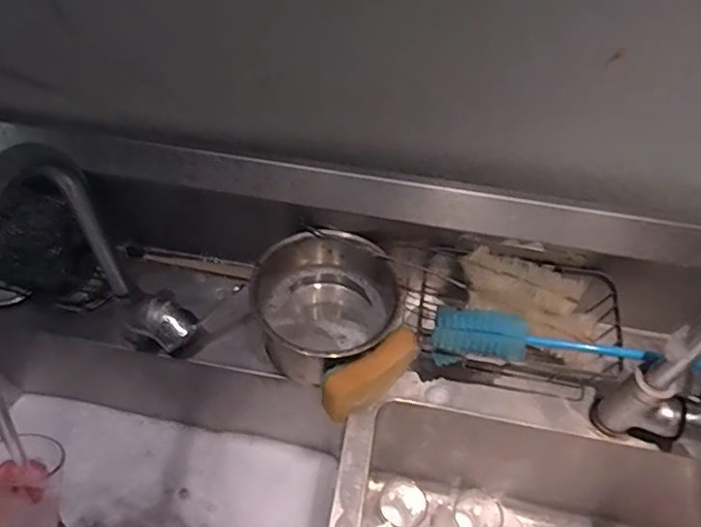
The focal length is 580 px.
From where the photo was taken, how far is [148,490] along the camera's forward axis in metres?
0.807

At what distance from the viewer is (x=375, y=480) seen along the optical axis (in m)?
0.844

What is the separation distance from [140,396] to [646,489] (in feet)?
2.369

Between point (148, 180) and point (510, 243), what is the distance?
0.384 meters

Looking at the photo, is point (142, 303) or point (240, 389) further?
point (240, 389)

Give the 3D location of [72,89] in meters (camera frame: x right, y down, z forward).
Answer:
(-0.436, -0.271, 0.895)

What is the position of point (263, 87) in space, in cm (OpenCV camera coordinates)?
(-10.7, -21.5, 71.4)

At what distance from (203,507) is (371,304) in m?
0.396

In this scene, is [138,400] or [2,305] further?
[138,400]

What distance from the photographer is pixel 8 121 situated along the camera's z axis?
2.191 ft

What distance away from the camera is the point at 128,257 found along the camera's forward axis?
0.732 meters

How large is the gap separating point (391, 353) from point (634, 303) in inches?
11.82

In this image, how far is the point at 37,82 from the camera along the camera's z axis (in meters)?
0.820

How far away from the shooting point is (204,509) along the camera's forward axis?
0.787m

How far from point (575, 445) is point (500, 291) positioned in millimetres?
312

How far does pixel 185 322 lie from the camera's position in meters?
0.618

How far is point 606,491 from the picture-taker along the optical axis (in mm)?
819

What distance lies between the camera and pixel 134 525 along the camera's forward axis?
0.775 m

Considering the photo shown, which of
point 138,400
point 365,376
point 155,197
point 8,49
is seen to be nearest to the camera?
point 365,376

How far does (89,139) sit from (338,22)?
335 mm

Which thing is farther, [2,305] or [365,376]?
[2,305]

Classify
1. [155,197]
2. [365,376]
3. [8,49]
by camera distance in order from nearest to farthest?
[365,376]
[155,197]
[8,49]

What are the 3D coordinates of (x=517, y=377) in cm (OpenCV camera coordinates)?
(18.6, 12.7, 65.5)
